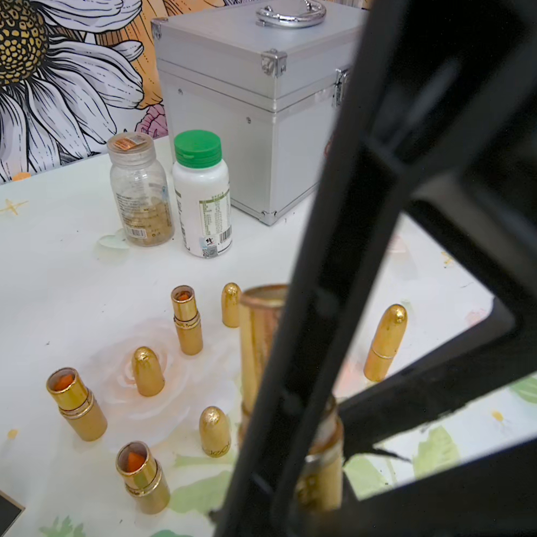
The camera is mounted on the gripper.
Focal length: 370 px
Looking at the white bottle at <200, 169>, how wide is it? Give it in mm. Digits only.

48

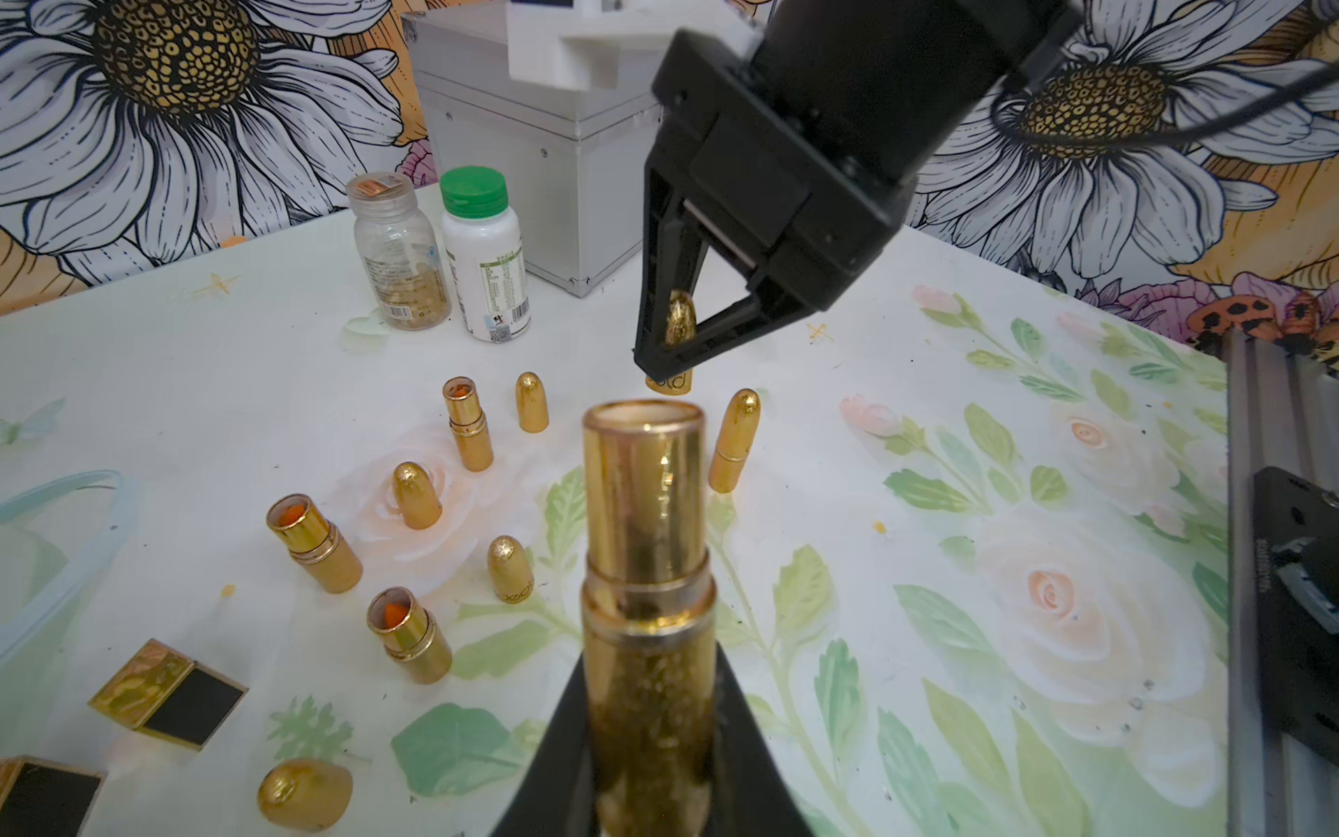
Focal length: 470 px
Looking at the green lid, how wide is it? Give it in mm. Digits only.

39

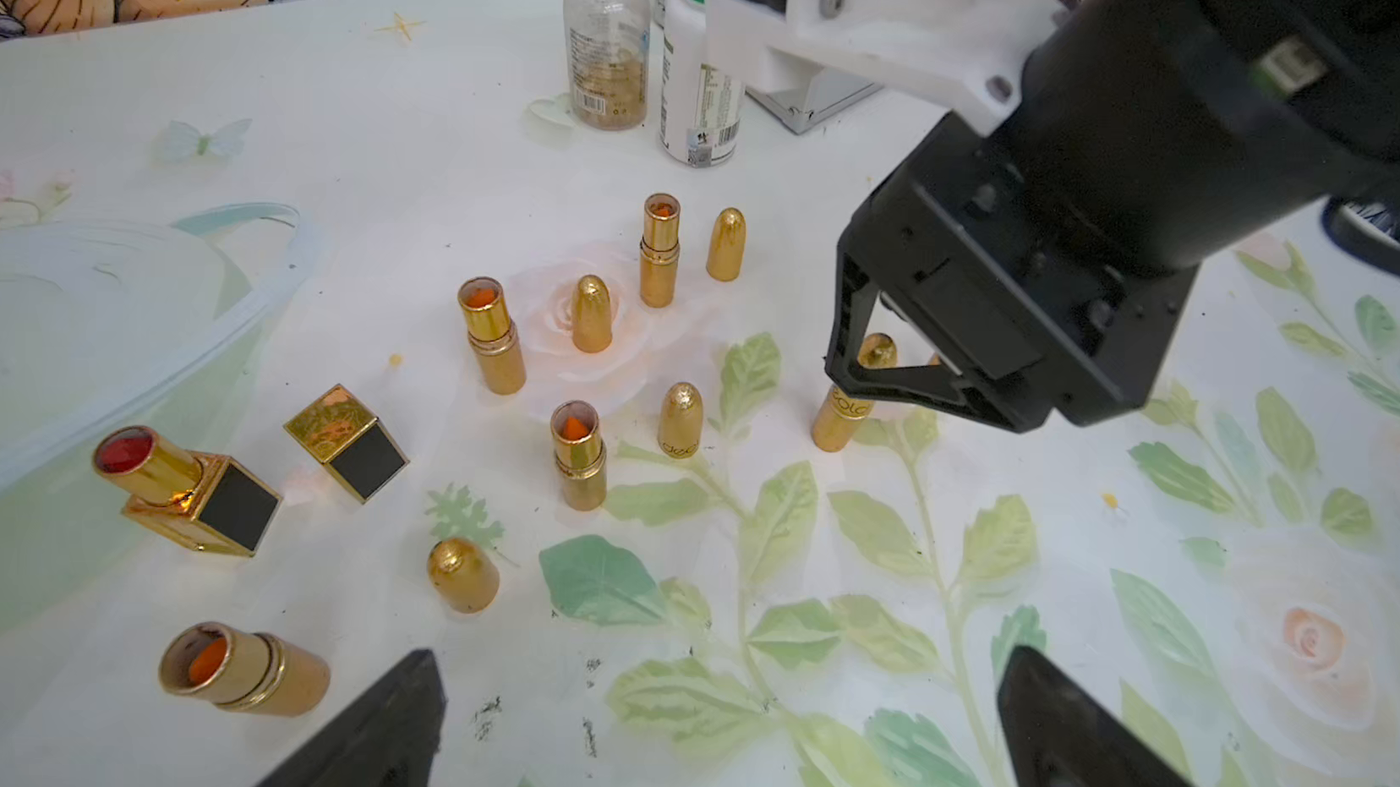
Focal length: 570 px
Looking at the lipstick tube at <201, 500>, how wide is it? Give it in mm. Digits only.

31

